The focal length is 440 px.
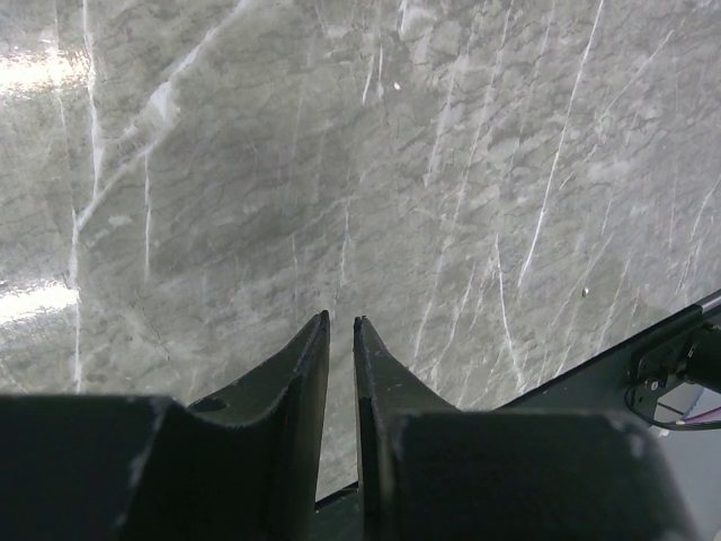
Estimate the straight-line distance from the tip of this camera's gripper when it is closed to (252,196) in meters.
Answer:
0.10

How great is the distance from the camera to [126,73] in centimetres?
18.5

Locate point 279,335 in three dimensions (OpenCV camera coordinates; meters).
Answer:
(-0.045, 0.035, 0.252)

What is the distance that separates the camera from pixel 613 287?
38.9cm

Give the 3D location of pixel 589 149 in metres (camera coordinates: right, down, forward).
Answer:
(0.172, -0.092, 0.325)

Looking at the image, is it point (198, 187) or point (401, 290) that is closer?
point (198, 187)

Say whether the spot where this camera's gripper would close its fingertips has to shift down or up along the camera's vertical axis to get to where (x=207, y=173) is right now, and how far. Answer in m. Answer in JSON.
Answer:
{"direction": "up", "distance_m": 0.066}

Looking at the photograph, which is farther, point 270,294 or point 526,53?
point 526,53

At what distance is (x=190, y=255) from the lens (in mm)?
218

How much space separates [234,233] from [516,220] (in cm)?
19.6

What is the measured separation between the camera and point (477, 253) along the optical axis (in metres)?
0.30

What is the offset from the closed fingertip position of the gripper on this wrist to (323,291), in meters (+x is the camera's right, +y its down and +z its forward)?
(-0.014, -0.007, 0.108)

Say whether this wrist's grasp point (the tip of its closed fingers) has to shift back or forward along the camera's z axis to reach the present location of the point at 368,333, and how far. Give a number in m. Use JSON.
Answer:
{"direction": "back", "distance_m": 0.021}

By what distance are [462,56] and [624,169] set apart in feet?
0.61

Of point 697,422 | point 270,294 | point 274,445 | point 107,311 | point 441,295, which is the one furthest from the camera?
point 697,422

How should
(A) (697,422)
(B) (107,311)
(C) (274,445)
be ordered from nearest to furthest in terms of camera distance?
(C) (274,445) → (B) (107,311) → (A) (697,422)

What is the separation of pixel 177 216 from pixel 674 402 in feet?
1.83

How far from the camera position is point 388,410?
74 mm

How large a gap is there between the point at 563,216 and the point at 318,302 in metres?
0.20

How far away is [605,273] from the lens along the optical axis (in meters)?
0.38

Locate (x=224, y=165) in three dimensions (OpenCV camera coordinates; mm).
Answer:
(-65, -52, 213)

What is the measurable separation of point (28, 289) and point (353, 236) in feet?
0.52

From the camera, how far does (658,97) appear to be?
1.128 ft

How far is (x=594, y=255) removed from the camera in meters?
0.36

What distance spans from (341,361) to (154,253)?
0.420 feet

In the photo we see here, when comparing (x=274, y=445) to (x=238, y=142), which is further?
(x=238, y=142)

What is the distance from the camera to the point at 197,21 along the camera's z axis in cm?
19.1
